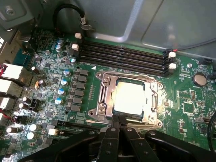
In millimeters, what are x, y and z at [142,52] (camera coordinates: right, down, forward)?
(55, -47, 210)

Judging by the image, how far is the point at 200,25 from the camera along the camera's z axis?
6.53 inches

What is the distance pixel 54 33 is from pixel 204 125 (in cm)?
26.5

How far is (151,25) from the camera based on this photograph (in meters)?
0.177

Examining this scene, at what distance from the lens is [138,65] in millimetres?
204

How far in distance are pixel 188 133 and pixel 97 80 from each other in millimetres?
148

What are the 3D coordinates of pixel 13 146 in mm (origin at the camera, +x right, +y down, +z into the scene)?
(-110, 75, 153)

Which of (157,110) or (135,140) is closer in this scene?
(135,140)

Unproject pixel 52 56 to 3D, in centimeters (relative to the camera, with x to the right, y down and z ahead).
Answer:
(-8.2, -3.9, 19.8)

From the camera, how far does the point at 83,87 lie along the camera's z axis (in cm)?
18.0

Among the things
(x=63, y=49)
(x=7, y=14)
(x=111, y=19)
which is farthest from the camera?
(x=63, y=49)

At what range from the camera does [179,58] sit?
22.2cm

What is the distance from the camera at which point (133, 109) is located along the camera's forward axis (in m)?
0.176

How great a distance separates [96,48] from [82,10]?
0.055 m

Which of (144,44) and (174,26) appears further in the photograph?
(144,44)

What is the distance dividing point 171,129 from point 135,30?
0.148 meters

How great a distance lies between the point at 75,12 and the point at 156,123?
18.5 cm

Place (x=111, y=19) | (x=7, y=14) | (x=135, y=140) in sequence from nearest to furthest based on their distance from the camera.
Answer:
(x=135, y=140) → (x=7, y=14) → (x=111, y=19)

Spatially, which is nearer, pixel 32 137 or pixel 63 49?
pixel 32 137

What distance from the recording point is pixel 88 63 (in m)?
0.200

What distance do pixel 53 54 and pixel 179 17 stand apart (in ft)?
0.581

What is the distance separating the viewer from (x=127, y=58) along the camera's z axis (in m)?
0.205

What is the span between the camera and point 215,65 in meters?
0.228
